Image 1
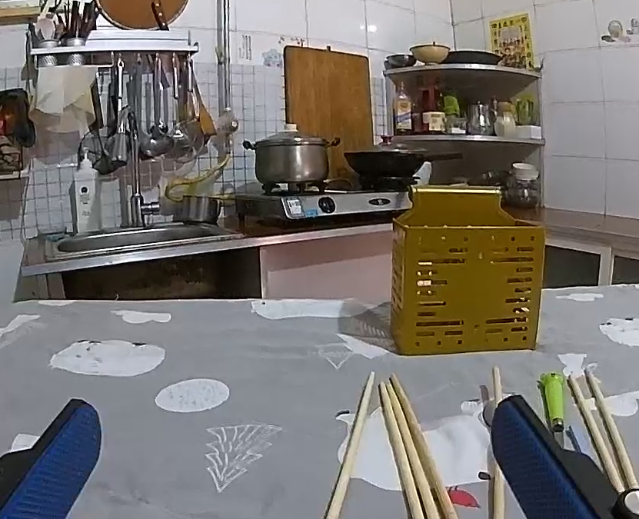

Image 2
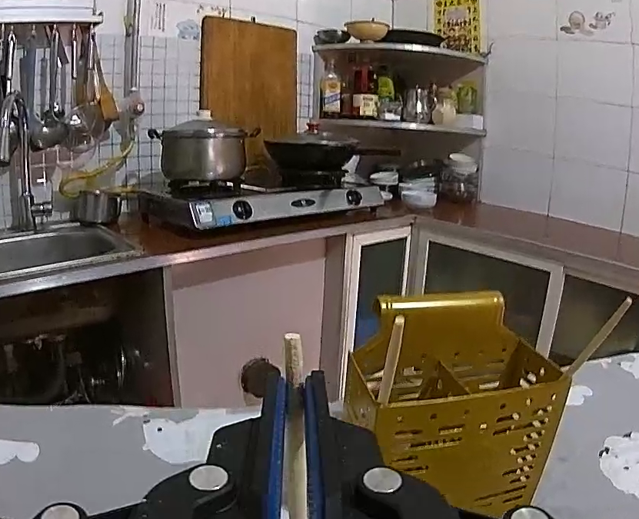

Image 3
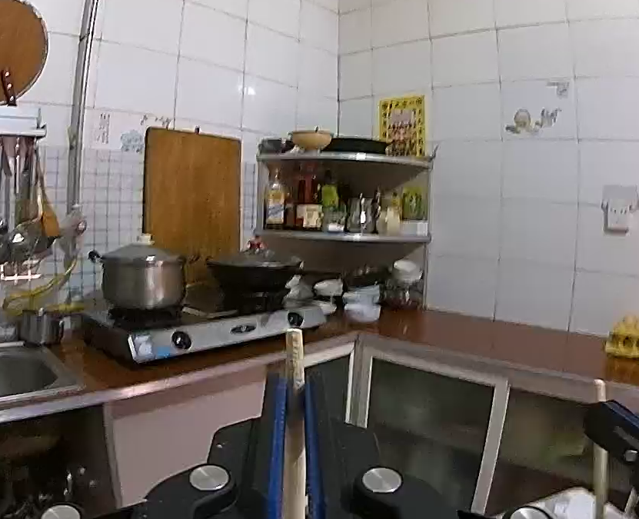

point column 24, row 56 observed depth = 1.179 m
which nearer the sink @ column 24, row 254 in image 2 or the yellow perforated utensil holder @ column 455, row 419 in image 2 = The yellow perforated utensil holder
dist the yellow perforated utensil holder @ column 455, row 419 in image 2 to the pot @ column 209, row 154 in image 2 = 1.103 m
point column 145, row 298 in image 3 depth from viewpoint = 1.216 m
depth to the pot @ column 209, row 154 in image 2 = 1.241 m
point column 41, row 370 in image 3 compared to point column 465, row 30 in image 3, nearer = Point column 41, row 370 in image 3
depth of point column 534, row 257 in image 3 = 1.754 m
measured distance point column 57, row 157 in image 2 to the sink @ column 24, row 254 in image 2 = 0.400 m
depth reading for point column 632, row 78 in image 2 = 1.426 m
